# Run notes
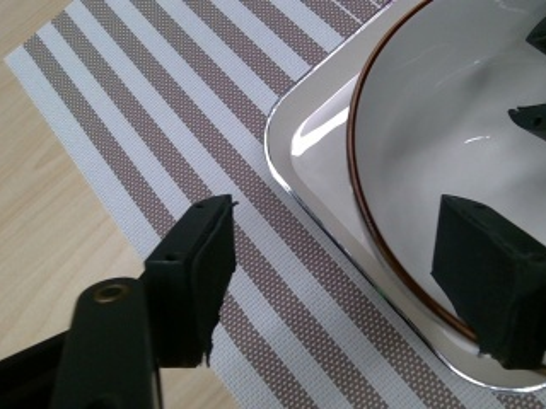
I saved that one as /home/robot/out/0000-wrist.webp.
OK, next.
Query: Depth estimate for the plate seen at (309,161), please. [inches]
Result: Approximately 6.8 inches.
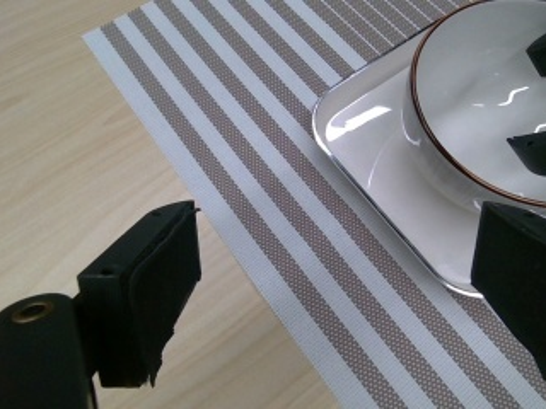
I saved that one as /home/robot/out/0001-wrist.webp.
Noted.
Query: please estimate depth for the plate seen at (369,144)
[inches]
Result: Looks like 9.1 inches.
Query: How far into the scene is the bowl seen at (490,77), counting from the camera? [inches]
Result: Approximately 8.1 inches.
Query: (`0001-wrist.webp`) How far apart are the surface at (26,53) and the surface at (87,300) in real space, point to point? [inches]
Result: They're about 11.3 inches apart.
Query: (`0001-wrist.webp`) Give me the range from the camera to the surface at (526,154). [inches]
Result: 6.1 inches, roughly.
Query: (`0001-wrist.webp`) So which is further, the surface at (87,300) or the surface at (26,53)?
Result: I'd go with the surface at (26,53).
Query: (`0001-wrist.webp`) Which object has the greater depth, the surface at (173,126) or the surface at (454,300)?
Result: That's the surface at (173,126).
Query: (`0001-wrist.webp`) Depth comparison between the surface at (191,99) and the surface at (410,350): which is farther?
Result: The more distant is the surface at (191,99).
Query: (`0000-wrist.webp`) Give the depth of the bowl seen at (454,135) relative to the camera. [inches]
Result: I'd say 6.2 inches.
